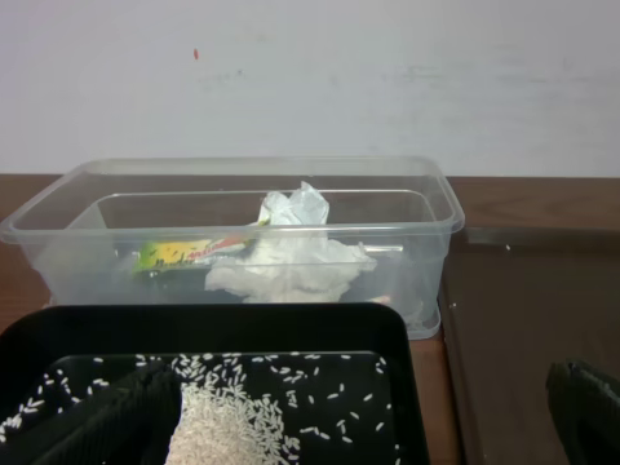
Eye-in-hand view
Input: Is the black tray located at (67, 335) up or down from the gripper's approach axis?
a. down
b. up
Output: a
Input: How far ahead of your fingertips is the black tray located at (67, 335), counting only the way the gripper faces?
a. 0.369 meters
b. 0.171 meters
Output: b
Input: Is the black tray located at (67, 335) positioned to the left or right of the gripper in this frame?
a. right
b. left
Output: b
